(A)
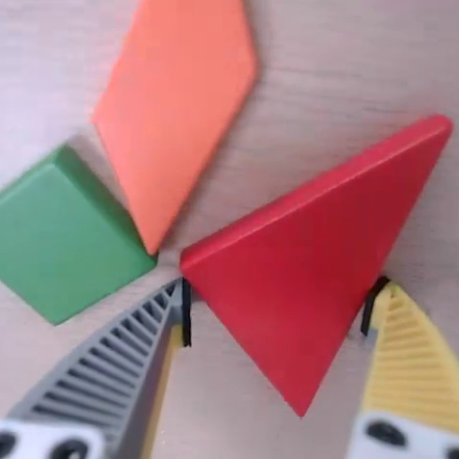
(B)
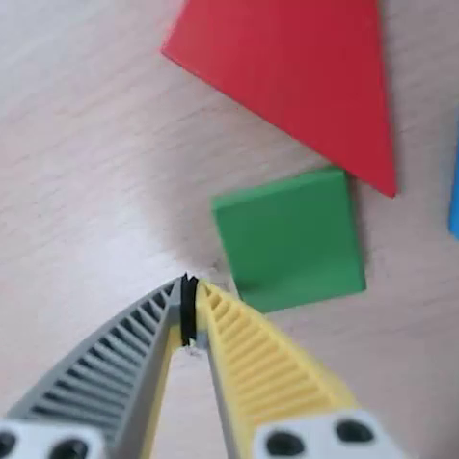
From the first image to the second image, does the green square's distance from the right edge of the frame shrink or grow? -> shrink
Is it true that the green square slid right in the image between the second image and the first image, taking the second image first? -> no
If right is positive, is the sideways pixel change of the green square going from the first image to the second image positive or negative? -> positive
